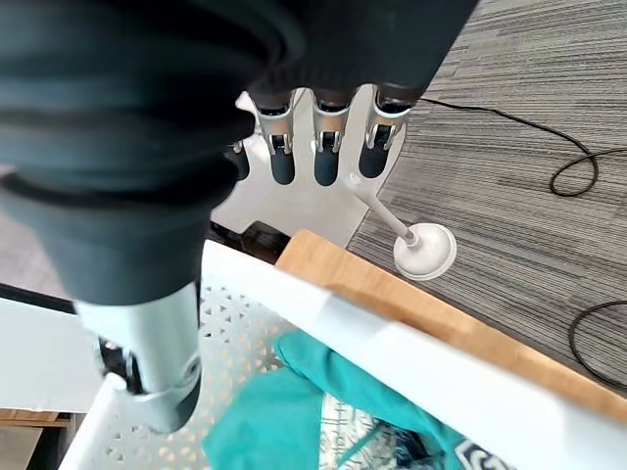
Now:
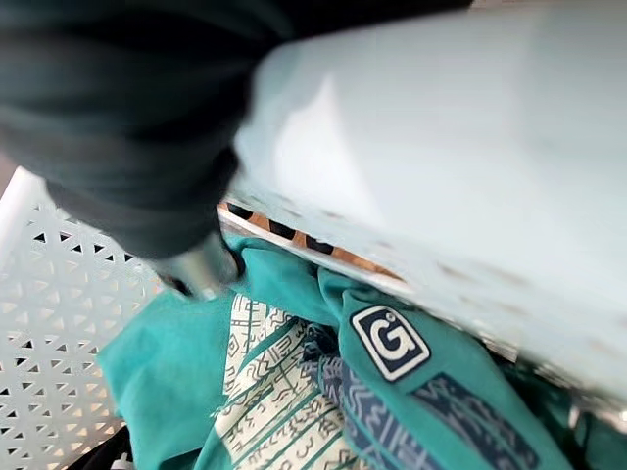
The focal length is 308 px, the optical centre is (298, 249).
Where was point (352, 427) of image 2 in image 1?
out of view
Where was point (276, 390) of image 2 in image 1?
out of view
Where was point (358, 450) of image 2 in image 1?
out of view
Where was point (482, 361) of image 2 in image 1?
out of view
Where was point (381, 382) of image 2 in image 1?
out of view
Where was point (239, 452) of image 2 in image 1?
out of view
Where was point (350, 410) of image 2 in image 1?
out of view
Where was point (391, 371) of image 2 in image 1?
out of view
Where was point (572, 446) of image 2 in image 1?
out of view
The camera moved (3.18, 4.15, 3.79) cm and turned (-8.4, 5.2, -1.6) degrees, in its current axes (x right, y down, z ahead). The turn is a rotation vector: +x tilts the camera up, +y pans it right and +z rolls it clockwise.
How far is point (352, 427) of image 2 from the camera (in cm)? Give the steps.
Match in image 1: out of view, so can't triangulate
Depth ≈ 9.1 cm
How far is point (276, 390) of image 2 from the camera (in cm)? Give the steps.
Match in image 1: out of view, so can't triangulate
Depth ≈ 12.2 cm
